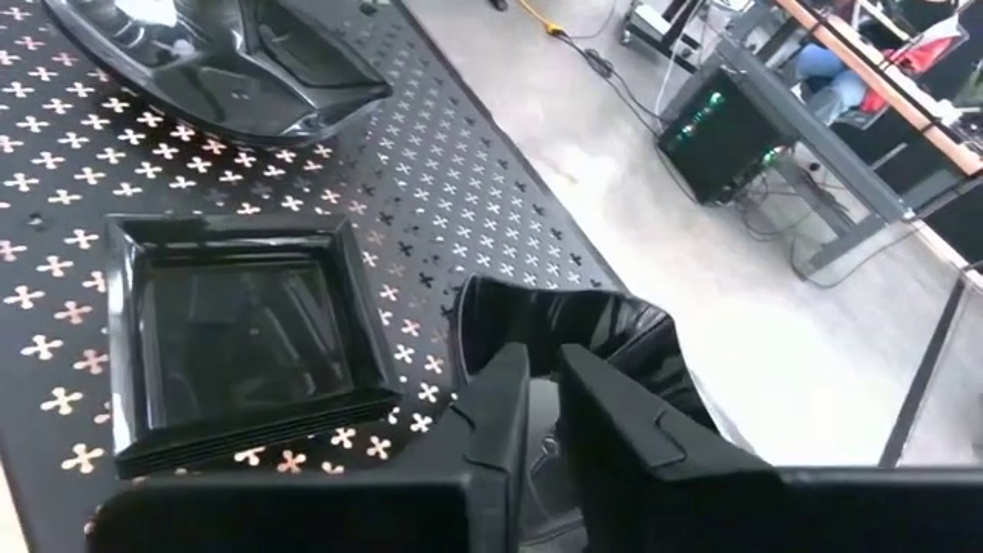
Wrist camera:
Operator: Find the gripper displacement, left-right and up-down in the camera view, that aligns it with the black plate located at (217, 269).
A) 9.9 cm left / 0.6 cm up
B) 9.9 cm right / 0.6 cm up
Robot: A
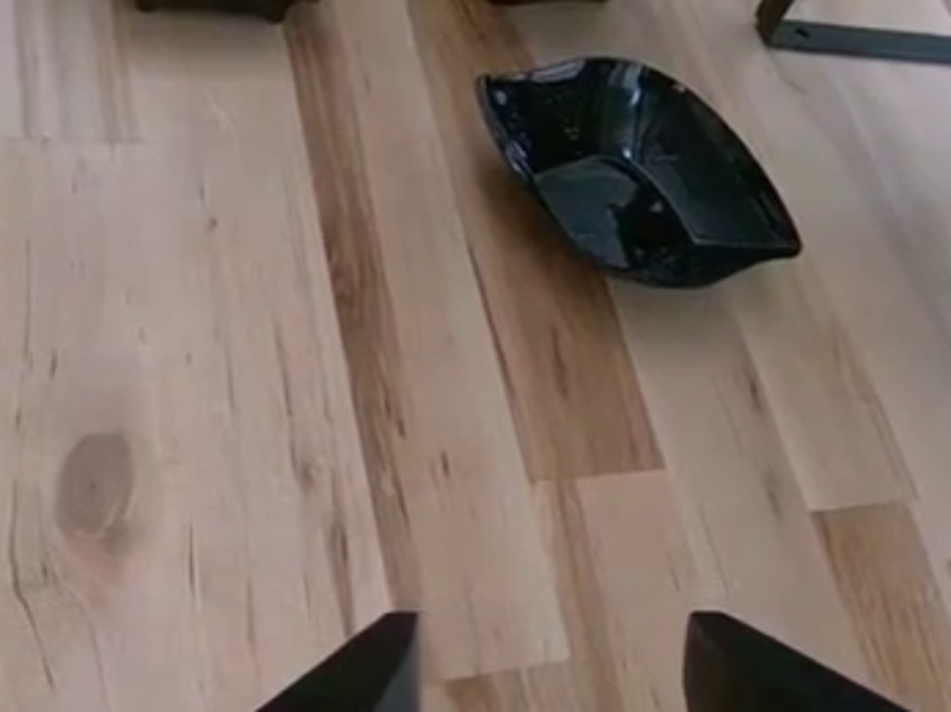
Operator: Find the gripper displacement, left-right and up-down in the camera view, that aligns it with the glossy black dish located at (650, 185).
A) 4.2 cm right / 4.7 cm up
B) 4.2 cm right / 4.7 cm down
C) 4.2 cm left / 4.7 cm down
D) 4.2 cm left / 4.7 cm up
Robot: A
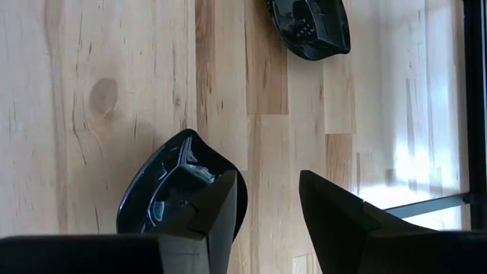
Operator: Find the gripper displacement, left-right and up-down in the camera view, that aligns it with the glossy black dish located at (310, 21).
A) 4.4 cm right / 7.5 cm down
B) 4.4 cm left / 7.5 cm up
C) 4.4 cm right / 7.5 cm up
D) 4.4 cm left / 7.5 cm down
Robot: C
